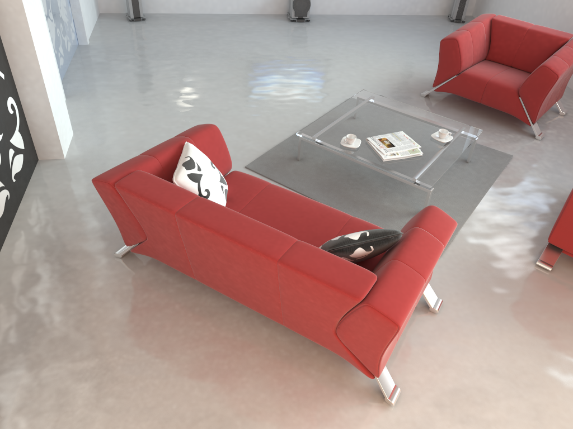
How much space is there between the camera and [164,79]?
5.29 metres

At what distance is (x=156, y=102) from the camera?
4.88 meters

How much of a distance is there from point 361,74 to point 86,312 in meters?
4.09

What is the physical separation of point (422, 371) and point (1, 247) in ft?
8.86

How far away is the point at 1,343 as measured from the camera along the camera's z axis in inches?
104

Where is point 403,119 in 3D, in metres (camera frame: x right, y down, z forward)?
(1.00, -0.81, 4.25)

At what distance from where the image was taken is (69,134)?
4.20 meters

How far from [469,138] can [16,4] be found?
346 cm

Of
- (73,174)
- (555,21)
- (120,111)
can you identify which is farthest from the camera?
(555,21)

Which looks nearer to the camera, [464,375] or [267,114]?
[464,375]

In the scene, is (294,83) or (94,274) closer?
(94,274)

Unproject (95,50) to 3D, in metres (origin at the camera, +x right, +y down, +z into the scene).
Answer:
(-2.23, -1.92, 5.80)

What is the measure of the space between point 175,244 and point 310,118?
254 cm

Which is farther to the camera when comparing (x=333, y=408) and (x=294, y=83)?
(x=294, y=83)

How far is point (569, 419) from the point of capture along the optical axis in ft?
8.16

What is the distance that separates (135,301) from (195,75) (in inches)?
127

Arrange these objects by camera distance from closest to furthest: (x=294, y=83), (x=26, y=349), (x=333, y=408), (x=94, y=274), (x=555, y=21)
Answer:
(x=333, y=408) < (x=26, y=349) < (x=94, y=274) < (x=294, y=83) < (x=555, y=21)

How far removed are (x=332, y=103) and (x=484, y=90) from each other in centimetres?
148

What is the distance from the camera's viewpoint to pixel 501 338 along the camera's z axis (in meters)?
2.86

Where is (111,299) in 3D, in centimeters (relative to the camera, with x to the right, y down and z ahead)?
(-103, 50, 293)

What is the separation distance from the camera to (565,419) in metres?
2.49

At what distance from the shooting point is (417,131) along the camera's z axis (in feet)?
13.5

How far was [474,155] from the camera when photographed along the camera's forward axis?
4417 millimetres
